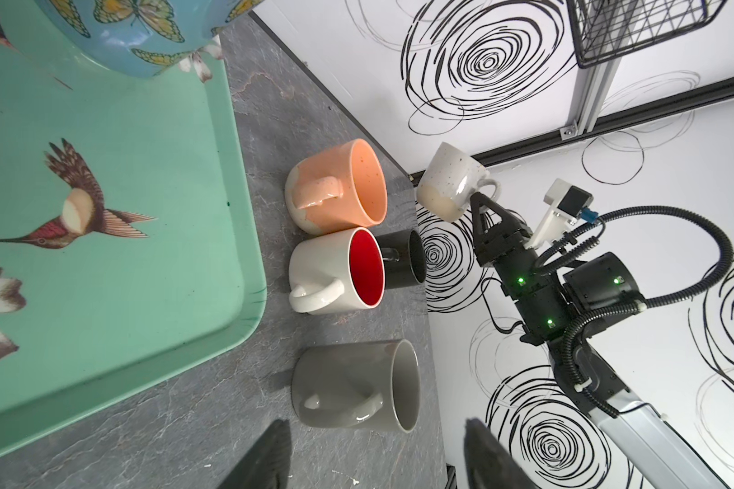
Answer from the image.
Which wording, farther from or closer to, turns 'the handle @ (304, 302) is ___ the lens than the butterfly mug @ (138, 25)' into a correct statement?
Farther from
Is `depth(the handle) - depth(the butterfly mug @ (138, 25))` positive or negative?
Positive
To shift a digital zoom from framing the butterfly mug @ (138, 25) to framing the handle, which horizontal direction must the view pan in the image, right or left?
Right
Should a gripper that must stay clear of the white speckled mug @ (454, 176) avoid moving right from the handle, as seen by the camera?
Yes
Would a robot that believes the white speckled mug @ (454, 176) is further left than the butterfly mug @ (138, 25) in this view be mistaken?
Yes
If y coordinates were measured upward from the bottom edge of the photo, which of the handle or the white speckled mug @ (454, 176) would have the larger y?
The white speckled mug
